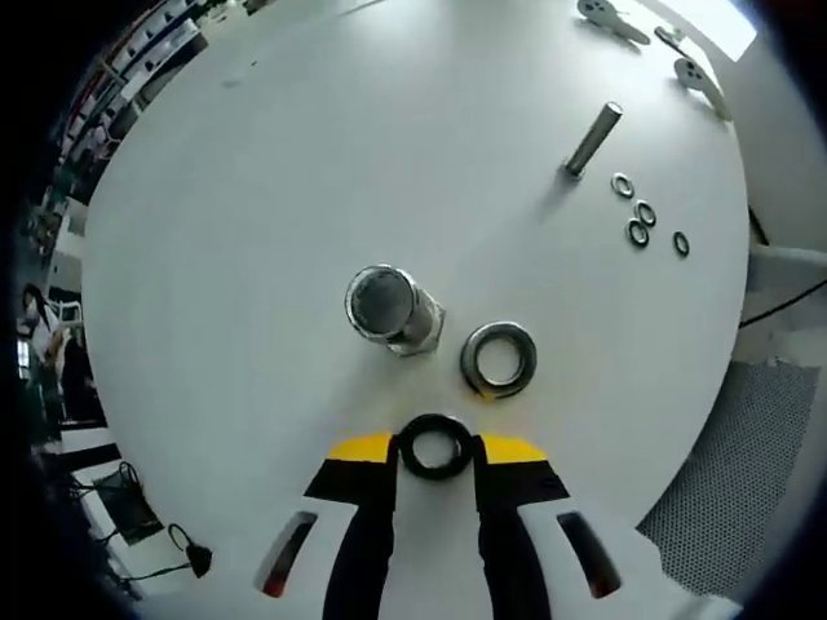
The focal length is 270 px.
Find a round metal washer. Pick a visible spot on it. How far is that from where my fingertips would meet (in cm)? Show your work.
Where the fingertips would meet: at (426, 420), depth ≈ 12.4 cm
Round metal washer: at (500, 330), depth ≈ 12.5 cm
Forward = object depth - fingertip depth = 12.5 - 12.4 = 0.1 cm
Right of the fingertips ≈ 3.5 cm
Down from the fingertips ≈ -4.4 cm
Total distance = √(forward² + right² + down²) = √(0.1² + 3.5² + (-4.4)²) = 5.6 cm
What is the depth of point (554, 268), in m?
0.13
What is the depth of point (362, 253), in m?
0.13
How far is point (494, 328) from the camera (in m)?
0.12
